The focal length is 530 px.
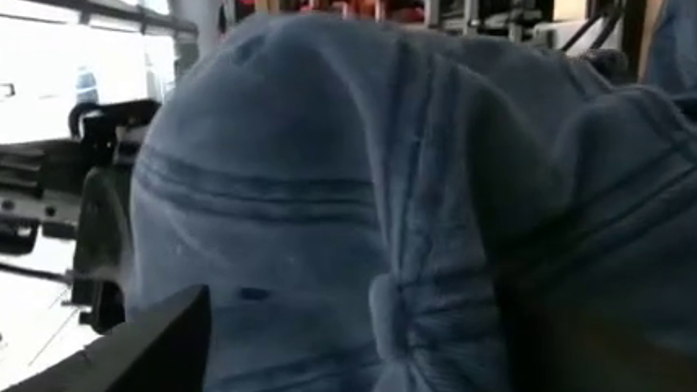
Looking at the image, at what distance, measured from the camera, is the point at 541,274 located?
101 mm

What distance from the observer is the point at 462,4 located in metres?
2.140

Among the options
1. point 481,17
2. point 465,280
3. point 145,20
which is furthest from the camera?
point 145,20

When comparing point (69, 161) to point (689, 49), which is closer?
point (69, 161)

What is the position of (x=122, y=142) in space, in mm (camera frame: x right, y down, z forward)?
(-124, -29, 277)

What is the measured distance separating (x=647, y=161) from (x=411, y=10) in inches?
86.13

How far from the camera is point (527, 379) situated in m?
0.093

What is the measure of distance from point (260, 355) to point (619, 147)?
83mm

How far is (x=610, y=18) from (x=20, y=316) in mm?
3835

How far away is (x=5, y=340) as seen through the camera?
314.0 centimetres

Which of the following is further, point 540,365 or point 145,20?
point 145,20

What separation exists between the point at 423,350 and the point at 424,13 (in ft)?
7.180

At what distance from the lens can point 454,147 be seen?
3.53 inches

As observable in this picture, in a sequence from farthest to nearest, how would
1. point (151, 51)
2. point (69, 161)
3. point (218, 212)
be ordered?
point (151, 51) > point (69, 161) > point (218, 212)

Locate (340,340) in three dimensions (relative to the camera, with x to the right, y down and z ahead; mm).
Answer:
(-2, 29, 106)

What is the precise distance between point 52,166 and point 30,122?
3.938m

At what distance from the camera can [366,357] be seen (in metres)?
0.104

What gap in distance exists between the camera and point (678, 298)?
0.105m

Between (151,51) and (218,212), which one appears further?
(151,51)

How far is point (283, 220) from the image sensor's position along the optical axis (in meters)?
0.104

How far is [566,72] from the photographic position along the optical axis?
0.400ft

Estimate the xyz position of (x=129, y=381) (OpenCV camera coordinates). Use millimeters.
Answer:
(-28, 24, 64)
